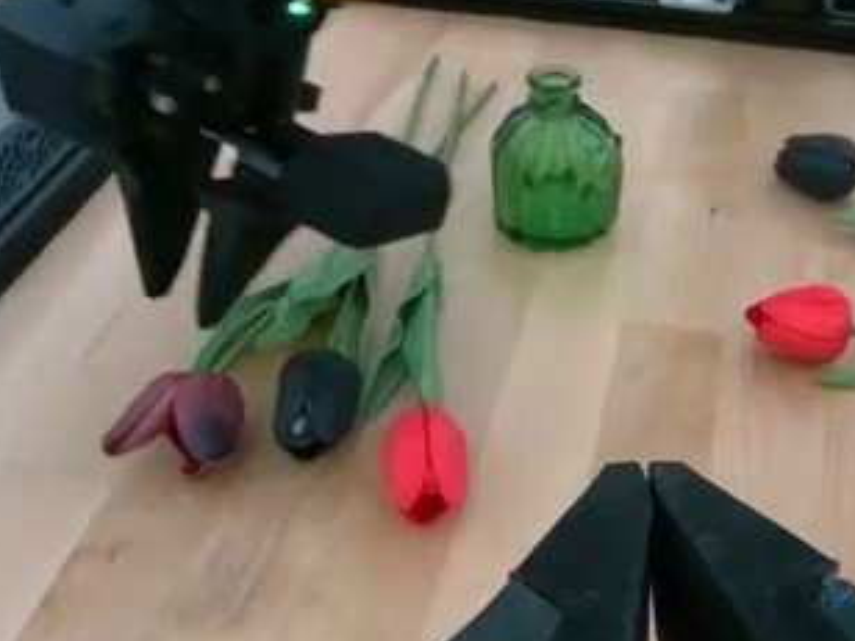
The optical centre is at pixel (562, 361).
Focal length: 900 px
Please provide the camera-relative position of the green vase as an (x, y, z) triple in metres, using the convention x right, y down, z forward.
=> (-0.002, -0.105, 0.438)
